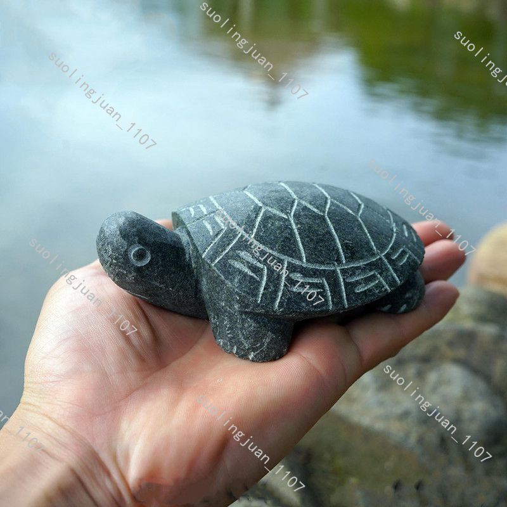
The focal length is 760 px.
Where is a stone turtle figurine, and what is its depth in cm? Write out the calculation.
Pixel: (267, 260)
Edge pixels: (102, 262), (421, 260)
Size in the image = sqrt((421 - 102)^2 + (262 - 260)^2) = 319 px
True size ≈ 14.0 cm
Distance from the camera = focal length * true size / size in the image = 760 * 14.0 / 319 = 33.4 cm
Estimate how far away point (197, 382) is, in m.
0.325
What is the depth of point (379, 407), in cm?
42.3
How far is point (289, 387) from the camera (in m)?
0.318
